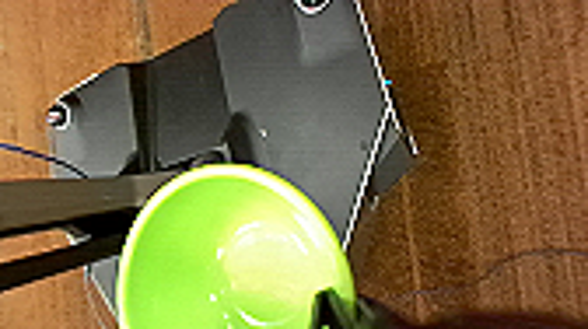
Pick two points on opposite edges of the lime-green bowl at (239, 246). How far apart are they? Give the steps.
True size ≈ 10.0 cm
Opposite edges: (124, 246), (337, 246)
Apparent size = 337 - 124 = 213 px
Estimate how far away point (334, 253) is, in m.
0.158
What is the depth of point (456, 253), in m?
0.643
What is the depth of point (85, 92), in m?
0.609
